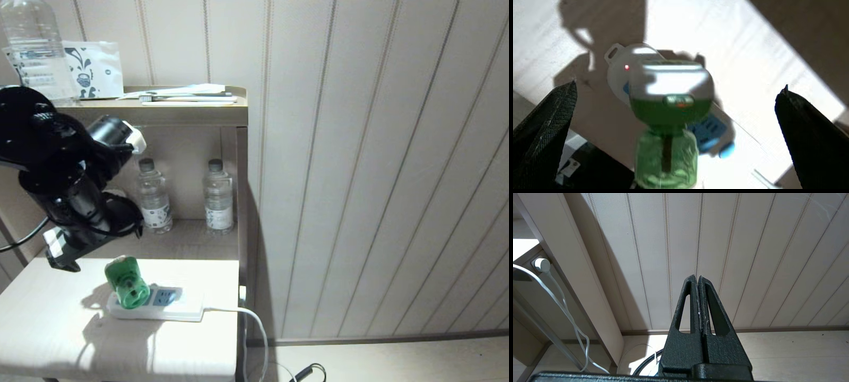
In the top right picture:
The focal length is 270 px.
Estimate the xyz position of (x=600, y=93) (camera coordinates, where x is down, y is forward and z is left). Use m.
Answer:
(-0.001, 0.249, 0.078)

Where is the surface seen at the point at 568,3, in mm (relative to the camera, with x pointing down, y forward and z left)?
(-77, 220, 96)

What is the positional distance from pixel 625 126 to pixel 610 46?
0.260ft

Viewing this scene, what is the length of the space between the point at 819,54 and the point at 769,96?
0.066 meters

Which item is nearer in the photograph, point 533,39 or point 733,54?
point 533,39

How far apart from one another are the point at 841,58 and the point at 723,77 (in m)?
0.129

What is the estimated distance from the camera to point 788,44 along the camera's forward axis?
0.904ft

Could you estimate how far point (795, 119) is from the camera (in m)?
0.108

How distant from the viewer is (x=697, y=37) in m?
0.253

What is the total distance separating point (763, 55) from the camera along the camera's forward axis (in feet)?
0.893

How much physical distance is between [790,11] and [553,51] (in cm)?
22.6

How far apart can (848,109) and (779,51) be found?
0.105m

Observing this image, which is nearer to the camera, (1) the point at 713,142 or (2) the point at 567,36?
(2) the point at 567,36

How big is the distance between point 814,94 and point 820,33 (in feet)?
0.207

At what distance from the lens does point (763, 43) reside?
269 millimetres

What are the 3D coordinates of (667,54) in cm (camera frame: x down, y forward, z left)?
(-3.8, 25.2, 1.3)

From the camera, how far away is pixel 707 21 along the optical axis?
25.2cm

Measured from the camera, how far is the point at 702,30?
0.253m

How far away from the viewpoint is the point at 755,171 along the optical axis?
306 mm

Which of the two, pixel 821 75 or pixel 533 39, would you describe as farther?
pixel 821 75

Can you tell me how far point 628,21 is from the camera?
0.236 m
